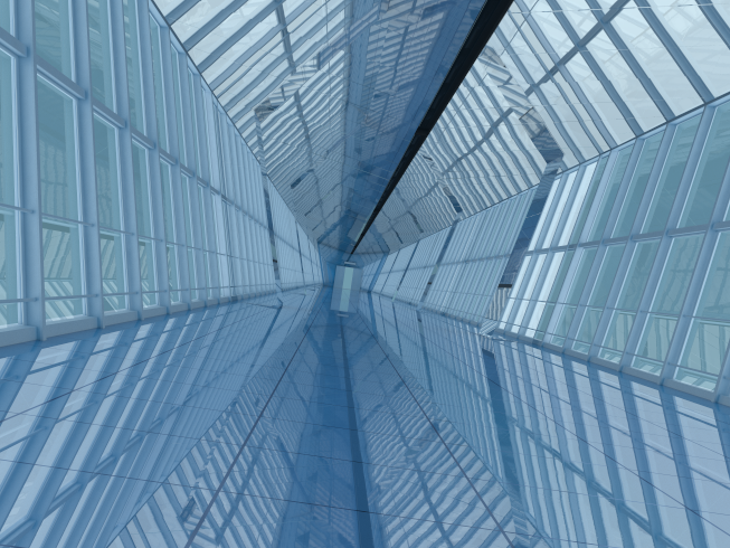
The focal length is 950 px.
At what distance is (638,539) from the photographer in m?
4.00

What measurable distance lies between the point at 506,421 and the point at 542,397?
2.36 metres

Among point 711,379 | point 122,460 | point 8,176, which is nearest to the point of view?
point 122,460

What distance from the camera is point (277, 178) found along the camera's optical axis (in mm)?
40404

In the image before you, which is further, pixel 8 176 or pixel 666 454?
pixel 8 176

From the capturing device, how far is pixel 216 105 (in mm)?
23852

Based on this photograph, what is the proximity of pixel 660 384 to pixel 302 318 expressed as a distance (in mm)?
7094

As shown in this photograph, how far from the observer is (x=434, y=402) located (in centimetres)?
772

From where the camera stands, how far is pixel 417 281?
60915 millimetres

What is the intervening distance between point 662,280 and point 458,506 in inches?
1156

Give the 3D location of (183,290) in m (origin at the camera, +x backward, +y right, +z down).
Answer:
(-15.71, -2.81, 0.20)

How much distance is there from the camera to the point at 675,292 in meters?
31.5

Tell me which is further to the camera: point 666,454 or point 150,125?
point 150,125

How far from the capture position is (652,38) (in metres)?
11.0

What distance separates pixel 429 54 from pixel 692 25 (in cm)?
328

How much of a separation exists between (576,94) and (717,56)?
8.97 ft

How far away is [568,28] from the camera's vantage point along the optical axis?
10.3m

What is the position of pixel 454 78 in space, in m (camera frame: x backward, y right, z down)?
(-13.53, 1.28, -2.69)

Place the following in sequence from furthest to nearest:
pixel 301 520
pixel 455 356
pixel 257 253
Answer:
pixel 257 253 → pixel 455 356 → pixel 301 520

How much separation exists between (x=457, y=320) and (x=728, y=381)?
23279mm

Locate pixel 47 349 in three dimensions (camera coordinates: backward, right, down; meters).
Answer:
(-7.44, -2.29, 0.49)

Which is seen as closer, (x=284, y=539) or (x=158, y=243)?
(x=284, y=539)

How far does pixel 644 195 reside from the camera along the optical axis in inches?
717
